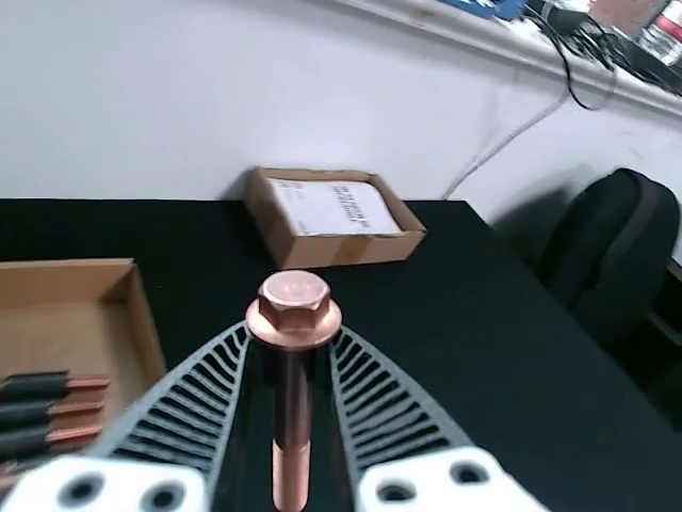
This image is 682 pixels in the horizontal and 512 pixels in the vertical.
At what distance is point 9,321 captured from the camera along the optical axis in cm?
34.4

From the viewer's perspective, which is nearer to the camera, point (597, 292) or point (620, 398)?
point (620, 398)

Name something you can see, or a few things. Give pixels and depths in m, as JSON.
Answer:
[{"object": "dark chair", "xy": [607, 257], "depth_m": 0.884}, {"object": "bolt", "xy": [290, 373], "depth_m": 0.112}]

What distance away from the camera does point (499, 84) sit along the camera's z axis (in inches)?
24.87

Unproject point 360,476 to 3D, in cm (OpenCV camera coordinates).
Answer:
(0.3, 3.5, 7.6)

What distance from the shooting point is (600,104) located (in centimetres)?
77.9

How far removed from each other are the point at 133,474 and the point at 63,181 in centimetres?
43.0

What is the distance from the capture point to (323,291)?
0.369 ft

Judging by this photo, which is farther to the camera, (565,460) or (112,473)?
(565,460)

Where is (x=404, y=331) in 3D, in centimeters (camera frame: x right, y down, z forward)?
(6.5, 8.0, 50.4)

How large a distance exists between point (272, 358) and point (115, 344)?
303 millimetres

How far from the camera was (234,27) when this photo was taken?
0.407 meters

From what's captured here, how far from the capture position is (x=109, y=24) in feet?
1.178

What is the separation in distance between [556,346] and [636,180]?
0.450 m

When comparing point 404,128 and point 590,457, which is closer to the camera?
point 590,457

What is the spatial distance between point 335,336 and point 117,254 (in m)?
0.382

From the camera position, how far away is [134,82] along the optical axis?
0.398 meters

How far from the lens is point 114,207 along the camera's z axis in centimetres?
47.5
